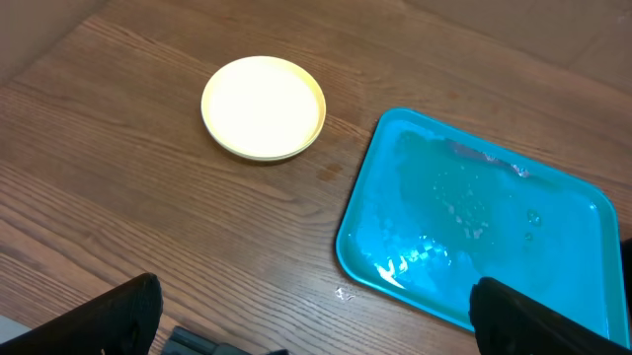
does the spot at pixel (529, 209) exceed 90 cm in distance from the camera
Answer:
no
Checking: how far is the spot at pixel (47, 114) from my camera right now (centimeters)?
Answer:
45.1
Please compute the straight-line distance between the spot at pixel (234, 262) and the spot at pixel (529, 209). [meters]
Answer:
0.459
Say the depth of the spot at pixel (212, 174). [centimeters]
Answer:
45.1
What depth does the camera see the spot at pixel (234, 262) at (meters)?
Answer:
0.404
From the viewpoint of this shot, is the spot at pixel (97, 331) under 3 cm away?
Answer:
no
